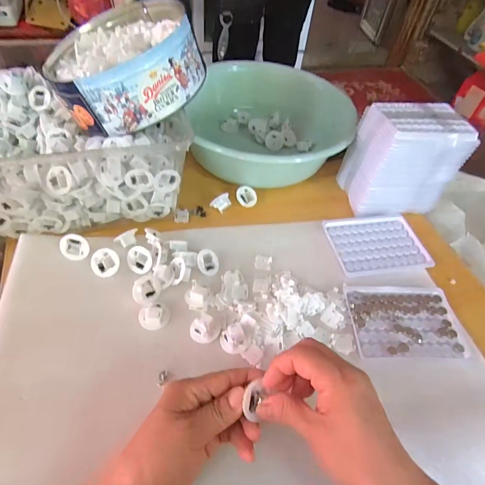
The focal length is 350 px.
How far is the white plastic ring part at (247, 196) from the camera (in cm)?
52.4
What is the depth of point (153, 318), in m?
0.371
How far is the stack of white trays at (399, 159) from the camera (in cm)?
51.4
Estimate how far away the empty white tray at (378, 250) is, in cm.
48.8
